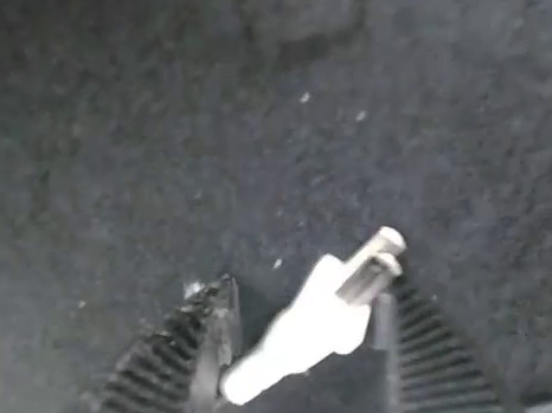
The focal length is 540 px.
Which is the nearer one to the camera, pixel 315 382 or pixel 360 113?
pixel 360 113

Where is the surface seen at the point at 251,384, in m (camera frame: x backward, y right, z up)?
(-0.122, -0.006, -0.041)

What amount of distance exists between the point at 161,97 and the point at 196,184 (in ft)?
0.06

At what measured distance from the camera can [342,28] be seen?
0.10 meters

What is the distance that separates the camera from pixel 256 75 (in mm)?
102

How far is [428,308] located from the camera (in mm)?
108

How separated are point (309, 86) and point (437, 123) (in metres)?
0.03

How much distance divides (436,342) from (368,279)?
0.02 m

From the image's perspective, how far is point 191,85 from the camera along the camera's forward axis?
10.2 cm

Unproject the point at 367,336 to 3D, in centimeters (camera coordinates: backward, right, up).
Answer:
(-12.4, 2.1, -3.0)

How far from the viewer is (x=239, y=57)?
101 mm

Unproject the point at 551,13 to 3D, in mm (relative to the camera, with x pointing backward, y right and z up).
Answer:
(-101, 51, 36)

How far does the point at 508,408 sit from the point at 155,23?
0.09 meters

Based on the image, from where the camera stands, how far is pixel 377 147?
108 mm

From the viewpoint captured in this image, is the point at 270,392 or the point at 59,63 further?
the point at 270,392

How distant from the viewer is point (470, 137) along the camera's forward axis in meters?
0.11

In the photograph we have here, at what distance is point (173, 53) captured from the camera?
0.10m

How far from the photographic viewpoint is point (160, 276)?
0.380 feet

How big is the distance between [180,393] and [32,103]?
60 mm

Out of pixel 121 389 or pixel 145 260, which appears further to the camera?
pixel 145 260

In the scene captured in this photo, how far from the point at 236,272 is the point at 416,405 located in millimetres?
47
